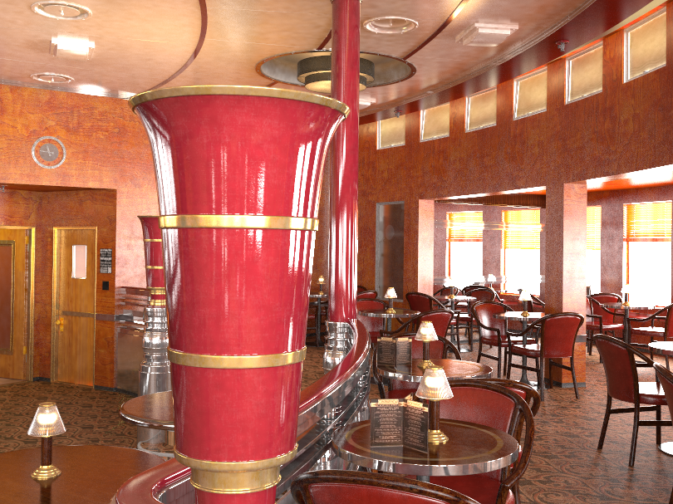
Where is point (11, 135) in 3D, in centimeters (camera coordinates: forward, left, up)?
(827, 366, 131)

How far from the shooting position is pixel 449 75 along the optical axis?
775 cm

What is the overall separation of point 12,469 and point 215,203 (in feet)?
6.52

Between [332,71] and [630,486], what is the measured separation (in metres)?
3.31

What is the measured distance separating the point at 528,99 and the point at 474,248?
3.22 metres

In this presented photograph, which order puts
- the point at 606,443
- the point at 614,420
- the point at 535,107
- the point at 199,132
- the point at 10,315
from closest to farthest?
1. the point at 199,132
2. the point at 606,443
3. the point at 614,420
4. the point at 535,107
5. the point at 10,315

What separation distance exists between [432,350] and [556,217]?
3211mm

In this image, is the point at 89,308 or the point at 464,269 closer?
the point at 89,308

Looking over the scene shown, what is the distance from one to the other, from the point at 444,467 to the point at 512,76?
601 centimetres

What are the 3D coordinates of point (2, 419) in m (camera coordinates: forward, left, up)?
(7.45, 3.37, -1.69)

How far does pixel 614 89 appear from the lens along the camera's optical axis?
258 inches

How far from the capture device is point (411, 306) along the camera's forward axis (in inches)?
381

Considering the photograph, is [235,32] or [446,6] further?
[235,32]

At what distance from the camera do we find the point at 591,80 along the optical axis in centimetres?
700

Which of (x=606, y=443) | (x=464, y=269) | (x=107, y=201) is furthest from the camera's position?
(x=464, y=269)

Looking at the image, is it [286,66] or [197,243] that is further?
[286,66]

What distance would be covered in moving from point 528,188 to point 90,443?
516cm

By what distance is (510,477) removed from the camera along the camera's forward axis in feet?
8.50

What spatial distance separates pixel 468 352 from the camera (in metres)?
9.84

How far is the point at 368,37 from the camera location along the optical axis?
6.37 meters

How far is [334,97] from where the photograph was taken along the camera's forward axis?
17.2 ft

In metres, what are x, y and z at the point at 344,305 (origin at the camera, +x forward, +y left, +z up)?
(5.21, -0.06, -0.37)

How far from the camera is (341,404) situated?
9.88ft
